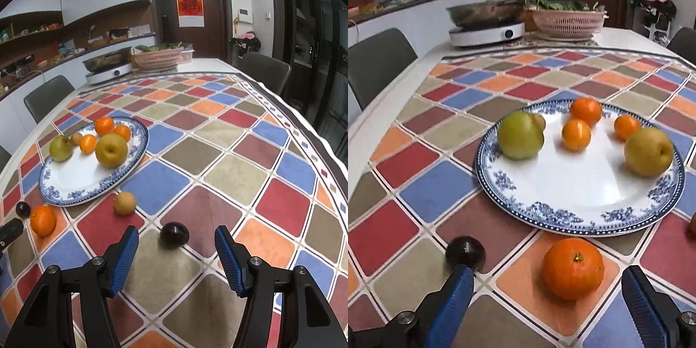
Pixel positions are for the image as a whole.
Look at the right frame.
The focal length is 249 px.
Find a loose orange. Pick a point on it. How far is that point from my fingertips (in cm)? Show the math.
Where the fingertips would meet: pixel (547, 269), depth ≈ 13.1 cm
Loose orange: pixel (572, 268), depth ≈ 14.5 cm
Ahead = object depth - fingertip depth = 14.5 - 13.1 = 1.4 cm
Right of the fingertips ≈ 1.6 cm
Down from the fingertips ≈ 0.3 cm
Total distance = √(ahead² + right² + down²) = √(1.4² + 1.6² + 0.3²) = 2.1 cm
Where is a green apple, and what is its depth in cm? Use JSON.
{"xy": [520, 135], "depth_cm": 22.6}
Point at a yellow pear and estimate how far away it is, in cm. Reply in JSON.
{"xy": [648, 152], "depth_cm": 20.9}
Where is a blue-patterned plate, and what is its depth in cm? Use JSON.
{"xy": [579, 227], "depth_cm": 18.7}
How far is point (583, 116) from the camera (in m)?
0.277
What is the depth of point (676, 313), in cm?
7.5
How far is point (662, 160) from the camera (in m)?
0.210
